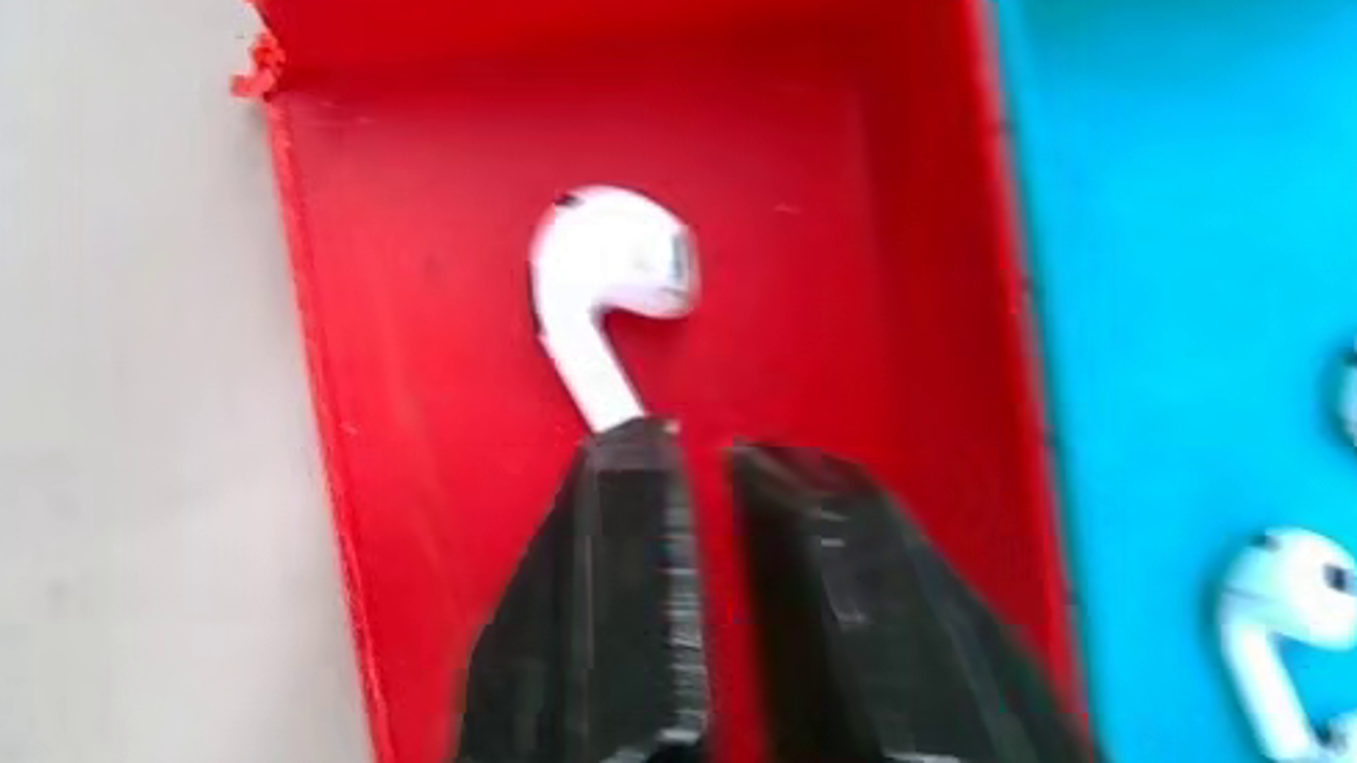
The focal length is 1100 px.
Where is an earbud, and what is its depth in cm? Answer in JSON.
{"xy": [606, 281], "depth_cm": 12.8}
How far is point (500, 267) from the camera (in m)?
0.130
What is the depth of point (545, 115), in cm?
13.1
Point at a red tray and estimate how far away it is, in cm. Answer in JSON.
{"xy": [348, 428], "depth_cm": 12.7}
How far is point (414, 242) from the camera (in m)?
0.129
